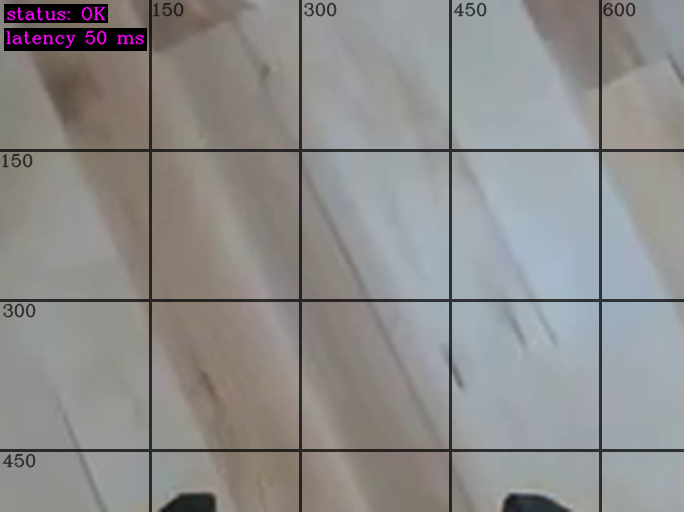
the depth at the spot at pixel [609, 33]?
0.398 m
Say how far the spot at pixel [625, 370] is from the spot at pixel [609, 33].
0.125 m
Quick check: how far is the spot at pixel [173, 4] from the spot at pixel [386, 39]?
0.083 m
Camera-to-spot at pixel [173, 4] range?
0.403 m
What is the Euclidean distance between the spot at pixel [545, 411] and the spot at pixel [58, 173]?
0.203 m
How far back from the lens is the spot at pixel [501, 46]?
0.398 m
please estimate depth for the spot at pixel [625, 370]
0.378 m
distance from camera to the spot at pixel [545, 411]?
0.376 m
